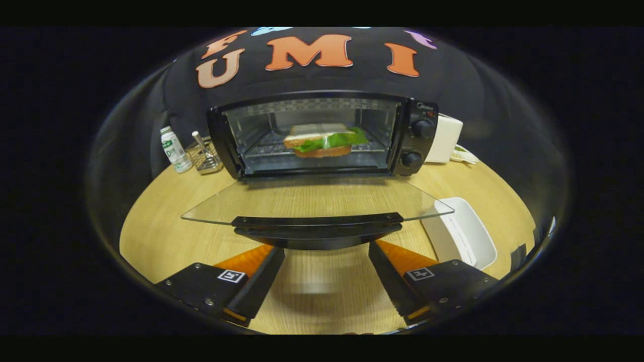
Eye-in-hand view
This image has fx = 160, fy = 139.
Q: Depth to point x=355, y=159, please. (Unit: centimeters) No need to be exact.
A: 30
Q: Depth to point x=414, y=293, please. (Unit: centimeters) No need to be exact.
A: 6
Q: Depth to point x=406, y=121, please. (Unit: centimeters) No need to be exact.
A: 21
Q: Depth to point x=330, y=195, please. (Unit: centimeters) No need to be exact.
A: 29
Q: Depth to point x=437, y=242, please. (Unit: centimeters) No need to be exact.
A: 18
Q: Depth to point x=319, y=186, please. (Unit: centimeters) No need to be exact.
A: 31
